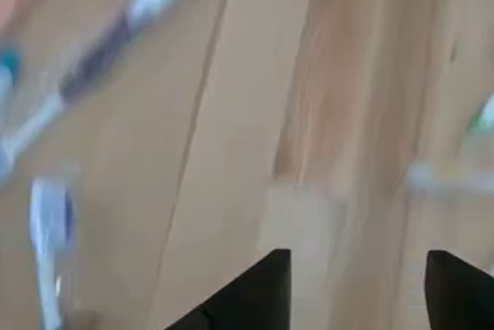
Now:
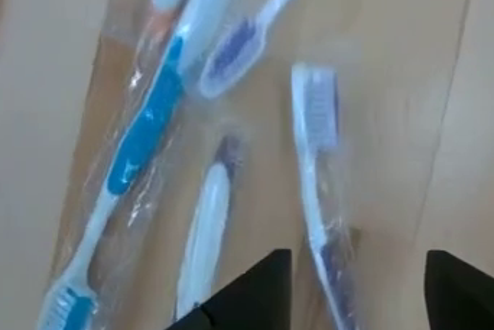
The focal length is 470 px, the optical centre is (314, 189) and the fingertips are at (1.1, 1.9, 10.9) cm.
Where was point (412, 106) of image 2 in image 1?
[140, 214]
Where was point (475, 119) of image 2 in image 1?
[196, 224]
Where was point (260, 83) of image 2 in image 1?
[6, 196]
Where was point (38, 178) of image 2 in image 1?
out of view
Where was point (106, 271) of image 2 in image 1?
out of view
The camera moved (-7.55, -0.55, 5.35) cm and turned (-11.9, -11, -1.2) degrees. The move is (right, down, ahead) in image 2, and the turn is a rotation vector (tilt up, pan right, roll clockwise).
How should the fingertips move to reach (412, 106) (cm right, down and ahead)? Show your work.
Same point in image 1: (140, 214)
Lens distortion: small
Corrected for the turn = (140, 214) rotated by (11.9, 11, 1.2) degrees = (236, 114)
Shift in x = 236 - 412 = -176 px
Pixels from centre = 236 - 314 = -78 px
Depth = (focal length · move right - pixels from centre · move ahead) / shift = (470 · (-7.55) - (-78) · 5.35) / (-176) = (-3548.5 - (-417.3)) / (-176) = -3131.2 / (-176) = 17.8 cm
Right of the camera = (x - centre x) · depth / focal length = (412 - 314) · 17.8 / 470 = 3.7 cm
Down from the camera = (y - centre y) · depth / focal length = (106 - 189) · 17.8 / 470 = -3.1 cm
From the fingertips = (right, down, depth) - fingertips = (3.7, -3.1, 17.8) - (1.1, 1.9, 10.9) = (2.6, -5.0, 6.9) cm
Between the fingers? no
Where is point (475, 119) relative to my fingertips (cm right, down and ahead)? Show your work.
Same point in image 1: (196, 224)
Lens distortion: small
Corrected for the turn = (196, 224) rotated by (11.9, 11, 1.2) degrees = (289, 125)
Shift in x = 289 - 475 = -186 px
Pixels from centre = 289 - 314 = -25 px
Depth = (focal length · move right - pixels from centre · move ahead) / shift = (470 · (-7.55) - (-25) · 5.35) / (-186) = (-3548.5 - (-133.75)) / (-186) = -3414.75 / (-186) = 18.4 cm
Right of the camera = (x - centre x) · depth / focal length = (475 - 314) · 18.4 / 470 = 6.3 cm
Down from the camera = (y - centre y) · depth / focal length = (119 - 189) · 18.4 / 470 = -2.7 cm
From the fingertips = (right, down, depth) - fingertips = (6.3, -2.7, 18.4) - (1.1, 1.9, 10.9) = (5.2, -4.6, 7.5) cm
Between the fingers? no
